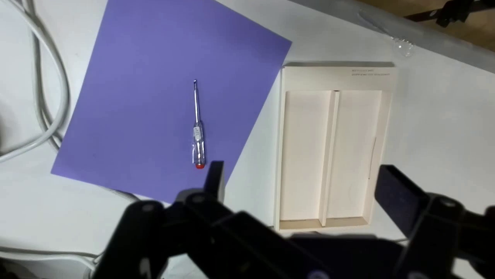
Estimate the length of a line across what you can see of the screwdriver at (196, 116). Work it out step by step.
Real span ≈ 14.2 cm
Opposite edges: (194, 80), (199, 168)
Span in pixels = √((199 - 194)² + (168 - 80)²) = 88 px
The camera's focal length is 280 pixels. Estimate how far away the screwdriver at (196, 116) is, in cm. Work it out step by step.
Distance = focal length · real span / span in pixels = 280 · 14.2 / 88 = 45.2 cm
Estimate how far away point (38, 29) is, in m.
0.379
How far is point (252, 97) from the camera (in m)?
0.453
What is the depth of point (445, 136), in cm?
52.1
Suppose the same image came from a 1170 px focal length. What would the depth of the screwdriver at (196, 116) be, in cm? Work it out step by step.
Distance = focal length · real span / span in pixels = 1170 · 14.2 / 88 = 188.8 cm
